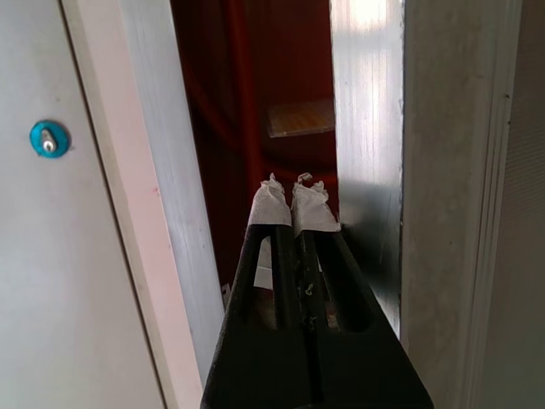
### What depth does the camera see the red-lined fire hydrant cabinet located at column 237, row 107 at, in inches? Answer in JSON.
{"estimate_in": 17.4}

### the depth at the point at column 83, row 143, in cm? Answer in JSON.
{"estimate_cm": 55.9}

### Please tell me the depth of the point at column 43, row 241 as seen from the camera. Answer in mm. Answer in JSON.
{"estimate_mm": 600}

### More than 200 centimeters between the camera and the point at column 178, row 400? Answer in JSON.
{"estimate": false}

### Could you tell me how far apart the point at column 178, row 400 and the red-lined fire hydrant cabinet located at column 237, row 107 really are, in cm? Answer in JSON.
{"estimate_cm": 48.7}

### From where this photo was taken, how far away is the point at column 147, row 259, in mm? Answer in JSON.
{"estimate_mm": 587}

